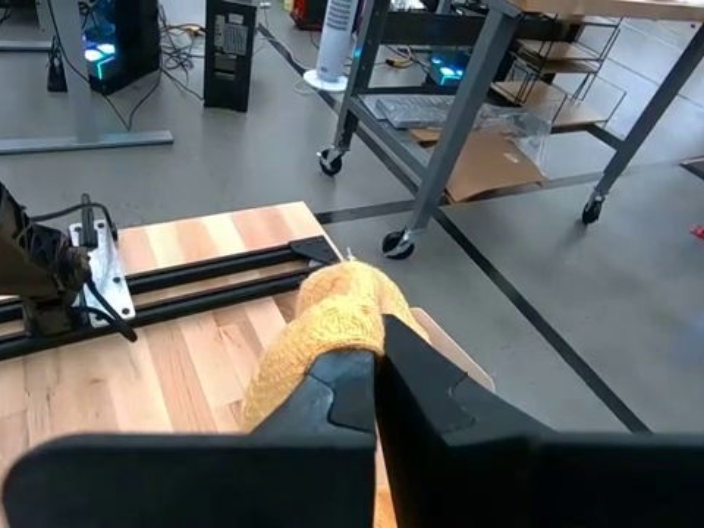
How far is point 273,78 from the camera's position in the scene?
2926mm

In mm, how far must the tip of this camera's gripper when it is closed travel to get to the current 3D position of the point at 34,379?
538

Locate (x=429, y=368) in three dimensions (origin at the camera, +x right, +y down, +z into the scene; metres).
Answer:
(0.013, 0.017, 0.079)

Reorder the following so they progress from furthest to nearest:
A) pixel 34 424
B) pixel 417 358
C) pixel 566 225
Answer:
pixel 566 225 → pixel 34 424 → pixel 417 358

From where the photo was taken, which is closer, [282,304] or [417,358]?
[417,358]

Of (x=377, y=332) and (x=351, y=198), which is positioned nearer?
(x=377, y=332)

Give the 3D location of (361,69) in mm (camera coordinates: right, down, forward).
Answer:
(36, -765, 1867)

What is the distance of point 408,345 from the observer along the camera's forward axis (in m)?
0.088

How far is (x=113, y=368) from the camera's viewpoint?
532 mm

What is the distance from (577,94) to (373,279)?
2730 millimetres

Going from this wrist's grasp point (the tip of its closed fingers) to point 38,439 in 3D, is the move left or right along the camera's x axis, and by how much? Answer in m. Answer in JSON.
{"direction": "left", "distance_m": 0.319}

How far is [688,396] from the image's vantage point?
1.806 m

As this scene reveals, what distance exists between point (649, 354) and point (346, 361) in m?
2.206

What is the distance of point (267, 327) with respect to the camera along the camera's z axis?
62.9cm

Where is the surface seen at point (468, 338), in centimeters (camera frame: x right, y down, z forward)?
(42.0, 26.8, 175.1)

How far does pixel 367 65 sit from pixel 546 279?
1.176 meters

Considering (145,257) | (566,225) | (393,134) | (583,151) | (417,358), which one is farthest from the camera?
(583,151)

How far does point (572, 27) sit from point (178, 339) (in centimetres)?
262.7

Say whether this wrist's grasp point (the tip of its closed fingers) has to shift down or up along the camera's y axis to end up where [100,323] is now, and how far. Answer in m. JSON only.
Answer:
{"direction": "down", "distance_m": 0.053}

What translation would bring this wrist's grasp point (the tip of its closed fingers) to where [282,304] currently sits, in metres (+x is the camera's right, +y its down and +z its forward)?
(-0.103, 0.039, 0.555)

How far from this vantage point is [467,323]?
5.898 ft

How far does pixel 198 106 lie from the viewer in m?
2.488

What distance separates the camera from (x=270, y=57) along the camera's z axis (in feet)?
10.382

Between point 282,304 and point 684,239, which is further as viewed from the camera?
point 684,239

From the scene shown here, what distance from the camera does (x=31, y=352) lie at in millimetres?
518

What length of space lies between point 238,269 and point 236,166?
160.0cm

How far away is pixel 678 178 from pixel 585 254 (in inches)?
56.86
